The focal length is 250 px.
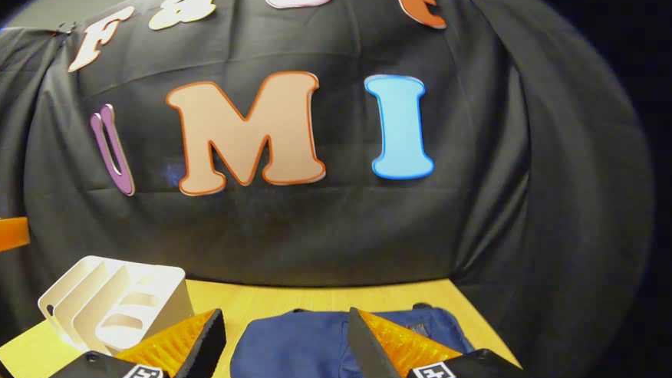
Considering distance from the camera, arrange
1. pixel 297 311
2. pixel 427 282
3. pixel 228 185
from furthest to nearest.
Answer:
1. pixel 427 282
2. pixel 228 185
3. pixel 297 311

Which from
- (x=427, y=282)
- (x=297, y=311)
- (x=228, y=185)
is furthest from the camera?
(x=427, y=282)

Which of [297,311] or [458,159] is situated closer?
[297,311]

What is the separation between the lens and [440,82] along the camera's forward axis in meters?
0.586

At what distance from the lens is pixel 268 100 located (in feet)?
1.667

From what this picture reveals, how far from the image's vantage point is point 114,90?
1.374 feet

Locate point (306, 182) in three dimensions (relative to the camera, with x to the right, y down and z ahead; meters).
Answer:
(-0.068, -0.019, 0.567)

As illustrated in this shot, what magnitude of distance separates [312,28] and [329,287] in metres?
0.815

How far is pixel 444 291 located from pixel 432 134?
1.631ft

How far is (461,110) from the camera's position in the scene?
0.596m

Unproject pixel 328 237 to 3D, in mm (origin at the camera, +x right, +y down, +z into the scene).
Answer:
(-16, 138, 610)

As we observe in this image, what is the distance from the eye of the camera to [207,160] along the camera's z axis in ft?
1.695

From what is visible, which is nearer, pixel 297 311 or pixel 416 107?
pixel 297 311

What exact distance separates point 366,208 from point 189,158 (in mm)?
453

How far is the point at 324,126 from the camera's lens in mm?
543

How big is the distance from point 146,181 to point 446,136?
806 millimetres

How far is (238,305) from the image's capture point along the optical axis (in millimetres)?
535

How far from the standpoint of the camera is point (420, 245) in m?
0.648

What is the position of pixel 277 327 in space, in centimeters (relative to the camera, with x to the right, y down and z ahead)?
(-9.5, 28.2, 36.5)

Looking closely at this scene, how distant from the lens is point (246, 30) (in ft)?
1.561

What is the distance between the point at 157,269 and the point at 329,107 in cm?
54.5

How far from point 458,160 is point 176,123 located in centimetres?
72.3
